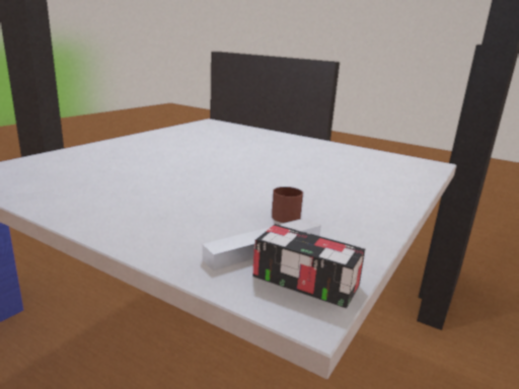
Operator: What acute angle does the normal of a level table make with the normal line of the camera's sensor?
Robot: 69 deg
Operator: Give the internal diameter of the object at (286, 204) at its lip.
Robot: 4.7cm
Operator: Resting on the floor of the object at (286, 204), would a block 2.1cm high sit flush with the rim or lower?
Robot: yes
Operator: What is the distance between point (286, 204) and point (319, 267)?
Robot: 20.4cm
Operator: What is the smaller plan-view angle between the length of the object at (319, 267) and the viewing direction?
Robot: 63 deg
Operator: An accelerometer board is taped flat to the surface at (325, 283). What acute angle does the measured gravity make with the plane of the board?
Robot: 0 deg
